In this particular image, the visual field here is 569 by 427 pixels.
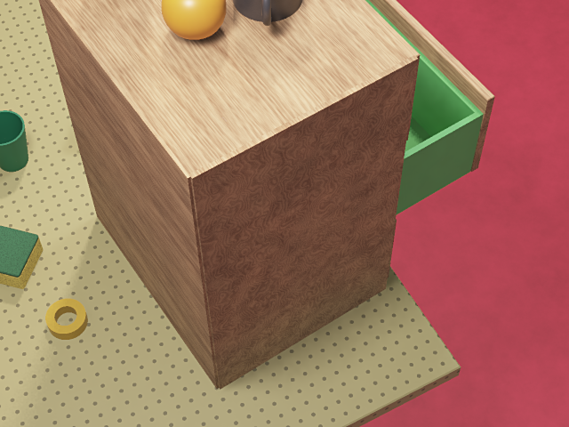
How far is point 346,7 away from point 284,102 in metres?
0.157

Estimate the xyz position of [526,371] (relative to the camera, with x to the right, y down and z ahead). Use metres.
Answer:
(0.523, 0.341, 2.322)

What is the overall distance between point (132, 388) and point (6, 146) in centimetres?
43.2

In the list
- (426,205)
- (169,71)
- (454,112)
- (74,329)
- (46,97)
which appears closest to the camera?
(169,71)

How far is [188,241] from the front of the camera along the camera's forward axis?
47.81 inches

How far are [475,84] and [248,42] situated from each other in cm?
34.3

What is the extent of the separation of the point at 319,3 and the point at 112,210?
475mm

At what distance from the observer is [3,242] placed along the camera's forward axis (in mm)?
1588

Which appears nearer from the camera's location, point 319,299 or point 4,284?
point 319,299

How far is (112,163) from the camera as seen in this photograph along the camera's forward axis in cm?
136.9

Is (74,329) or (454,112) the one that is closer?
(454,112)

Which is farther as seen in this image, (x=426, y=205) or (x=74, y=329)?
(x=426, y=205)

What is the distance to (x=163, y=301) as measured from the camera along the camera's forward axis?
1.525m

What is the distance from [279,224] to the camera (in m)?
1.260

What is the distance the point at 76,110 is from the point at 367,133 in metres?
0.411

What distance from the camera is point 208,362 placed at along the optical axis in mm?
1456

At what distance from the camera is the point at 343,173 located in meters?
1.263

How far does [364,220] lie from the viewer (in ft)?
4.531

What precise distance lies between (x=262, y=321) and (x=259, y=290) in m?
0.084

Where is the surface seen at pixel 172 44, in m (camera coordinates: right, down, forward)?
(-0.124, -0.186, 1.190)

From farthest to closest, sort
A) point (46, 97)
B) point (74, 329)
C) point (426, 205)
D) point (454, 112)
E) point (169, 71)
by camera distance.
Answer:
point (426, 205) > point (46, 97) > point (74, 329) > point (454, 112) > point (169, 71)

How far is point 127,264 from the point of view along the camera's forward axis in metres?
1.612

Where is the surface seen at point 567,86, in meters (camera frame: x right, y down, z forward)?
(0.731, -0.327, 2.775)
